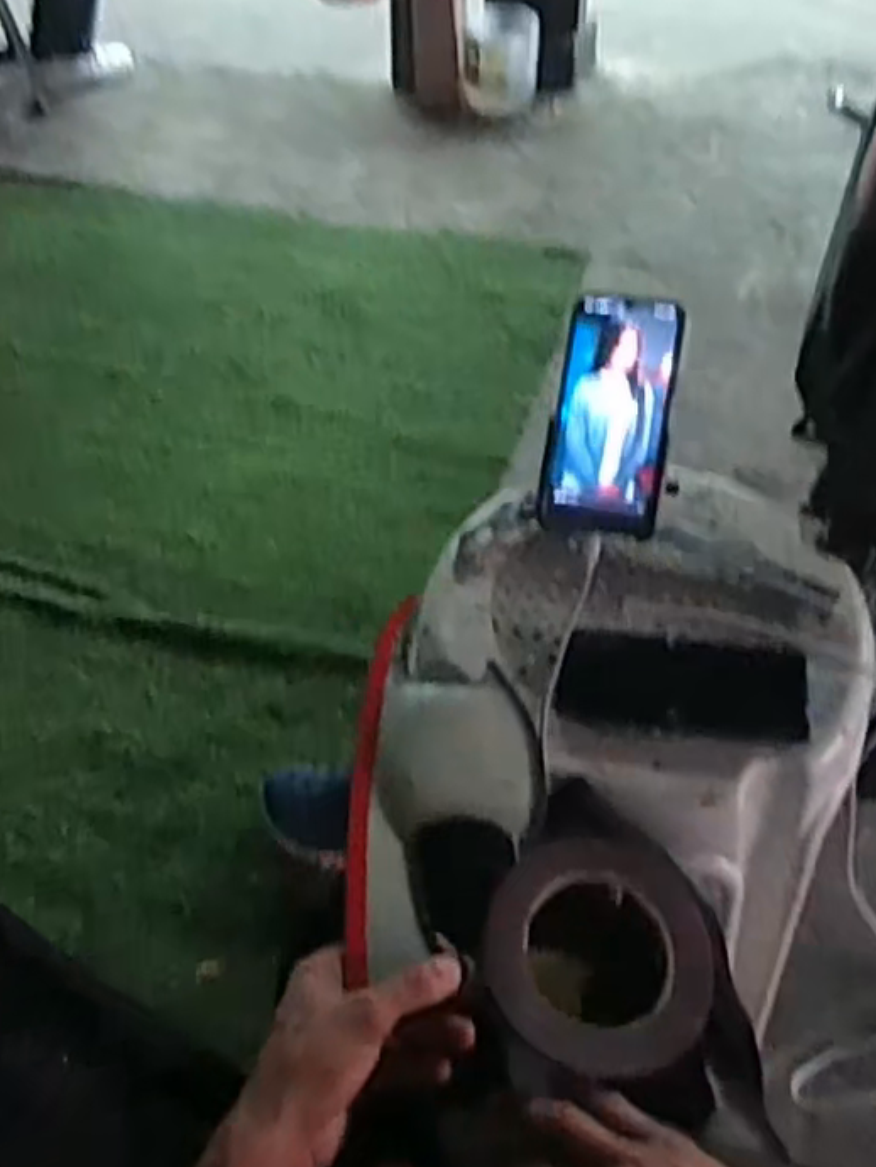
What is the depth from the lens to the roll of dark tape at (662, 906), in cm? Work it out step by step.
Edges: (594, 836), (594, 1081)
True span parallel to the image plane: about 12.7 cm
Span in the image = 1081 - 836 = 245 px
Focal length: about 1040 px
Depth = focal length * true span / span in the image = 1040 * 12.7 / 245 = 53.9 cm
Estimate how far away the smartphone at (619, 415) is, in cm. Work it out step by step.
Edges: (628, 294), (594, 532)
True span parallel to the image plane: about 16.6 cm
Span in the image = sqrt((628 - 594)^2 + (532 - 294)^2) = 240 px
Depth = focal length * true span / span in the image = 1040 * 16.6 / 240 = 71.9 cm
